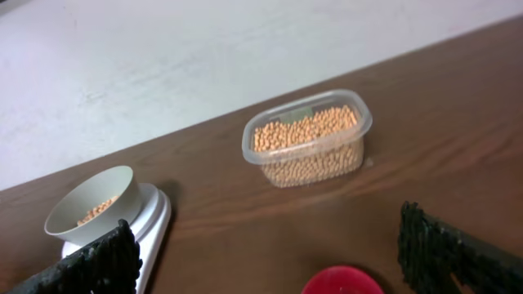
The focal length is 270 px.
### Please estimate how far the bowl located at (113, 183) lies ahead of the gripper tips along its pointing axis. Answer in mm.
Approx. 264 millimetres.

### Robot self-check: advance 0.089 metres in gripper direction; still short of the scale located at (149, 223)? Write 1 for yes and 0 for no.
1

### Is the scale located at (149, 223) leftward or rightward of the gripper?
Left for the scale located at (149, 223).

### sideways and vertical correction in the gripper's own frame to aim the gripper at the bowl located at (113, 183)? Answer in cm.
Aligning the claw with the bowl located at (113, 183) in the gripper frame takes 22 centimetres left and 14 centimetres down.

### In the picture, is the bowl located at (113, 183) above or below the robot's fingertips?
The bowl located at (113, 183) appears above the robot's fingertips in the picture.

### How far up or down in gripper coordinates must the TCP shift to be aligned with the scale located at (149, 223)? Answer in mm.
The up/down offset of the scale located at (149, 223) from the tool axis, in the tool frame, is 166 millimetres down.

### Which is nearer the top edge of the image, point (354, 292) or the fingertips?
The fingertips are nearer the top of the image than point (354, 292).

